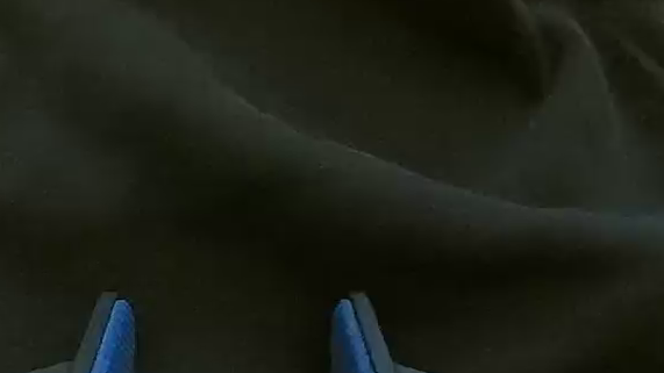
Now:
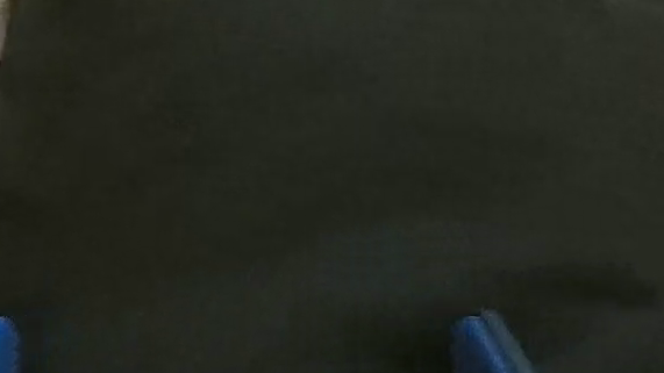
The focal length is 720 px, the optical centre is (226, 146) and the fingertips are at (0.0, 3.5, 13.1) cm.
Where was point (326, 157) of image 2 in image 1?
[224, 147]
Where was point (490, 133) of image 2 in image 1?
[381, 116]
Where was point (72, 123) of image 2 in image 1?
out of view
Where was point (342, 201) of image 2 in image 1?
[240, 189]
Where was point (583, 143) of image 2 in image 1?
[472, 120]
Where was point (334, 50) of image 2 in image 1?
[229, 45]
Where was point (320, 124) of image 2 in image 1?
[217, 117]
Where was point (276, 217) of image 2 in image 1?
[178, 209]
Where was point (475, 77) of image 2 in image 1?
[366, 64]
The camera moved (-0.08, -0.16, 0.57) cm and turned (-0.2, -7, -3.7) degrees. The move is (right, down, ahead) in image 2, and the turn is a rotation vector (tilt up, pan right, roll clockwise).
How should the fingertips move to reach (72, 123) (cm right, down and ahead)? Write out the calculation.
In image 1: out of view, so can't triangulate
Depth ≈ 14.9 cm
Right of the camera = (x − centre x) × depth / focal length = (72 − 226) × 14.9 / 720 = -3.2 cm
Down from the camera = (y − centre y) × depth / focal length = (123 − 146) × 14.9 / 720 = -0.5 cm
From the fingertips = (right, down, depth) − fingertips = (-3.2, -0.5, 14.9) − (0.0, 3.5, 13.1) = (-3.2, -4.0, 1.8) cm
Between the fingers? no
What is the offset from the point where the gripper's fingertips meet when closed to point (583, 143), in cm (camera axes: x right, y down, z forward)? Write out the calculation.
In image 1: (472, 120)
Lens distortion: too large to triangulate
Depth ≈ 14.8 cm
Right of the camera ≈ 8.0 cm
Down from the camera ≈ -0.1 cm
From the fingertips = (right, down, depth) − fingertips = (8.0, -0.1, 14.8) − (0.0, 3.5, 13.1) = (8.0, -3.6, 1.7) cm
Between the fingers? no
